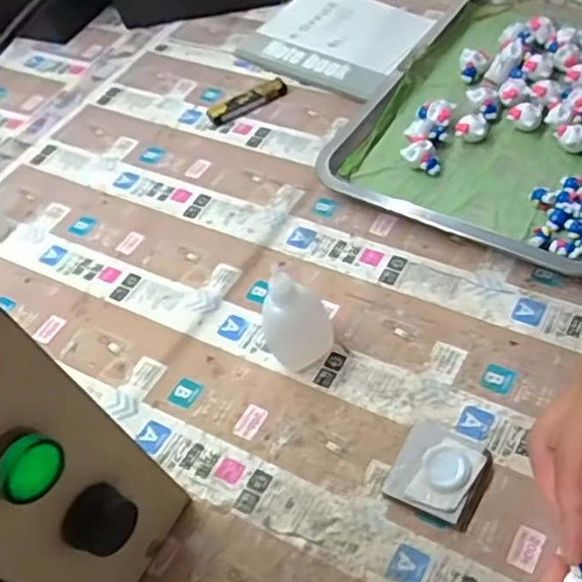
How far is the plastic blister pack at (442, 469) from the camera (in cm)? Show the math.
Opposite edges: (396, 457), (478, 496)
Physical span ≈ 5.4 cm
Span in the image = √((478 − 396)² + (496 − 457)²) = 91 px
Focal length ≈ 640 px
Distance = focal length × physical span ÷ span in the image = 640 × 5.4 ÷ 91 = 38.0 cm
